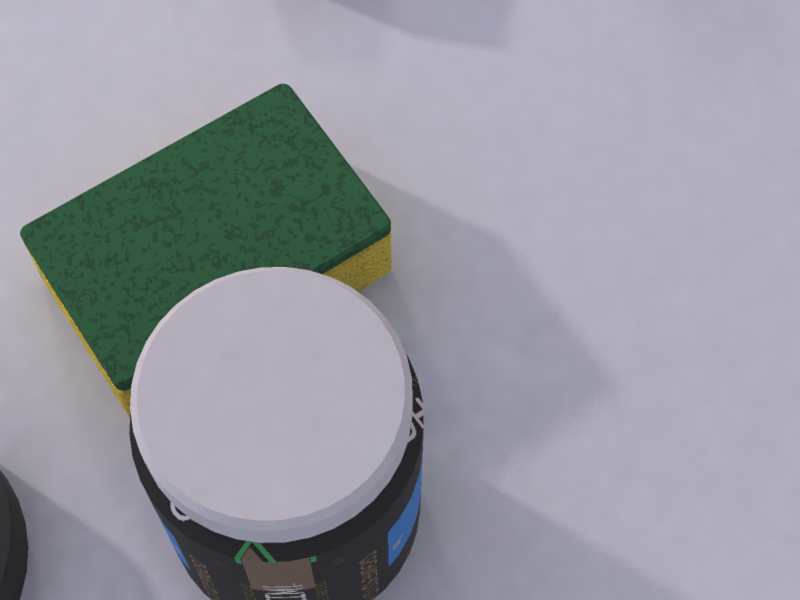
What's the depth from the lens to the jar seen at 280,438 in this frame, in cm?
38.1 centimetres
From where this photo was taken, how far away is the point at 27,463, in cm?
48.7 centimetres
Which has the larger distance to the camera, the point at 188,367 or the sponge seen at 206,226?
the sponge seen at 206,226
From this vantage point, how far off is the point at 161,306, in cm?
47.2 centimetres
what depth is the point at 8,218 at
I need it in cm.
52.5 centimetres
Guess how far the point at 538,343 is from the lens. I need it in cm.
50.5 centimetres
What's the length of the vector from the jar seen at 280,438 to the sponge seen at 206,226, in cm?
12.3 centimetres
